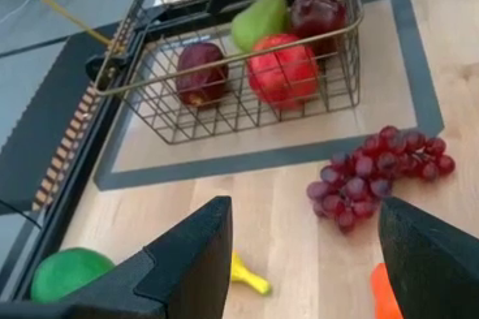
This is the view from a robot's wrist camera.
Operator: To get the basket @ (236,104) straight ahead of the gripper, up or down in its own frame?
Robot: Go down.
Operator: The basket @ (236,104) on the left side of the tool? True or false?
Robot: true
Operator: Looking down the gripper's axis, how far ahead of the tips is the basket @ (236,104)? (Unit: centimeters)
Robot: 42.7 cm ahead.
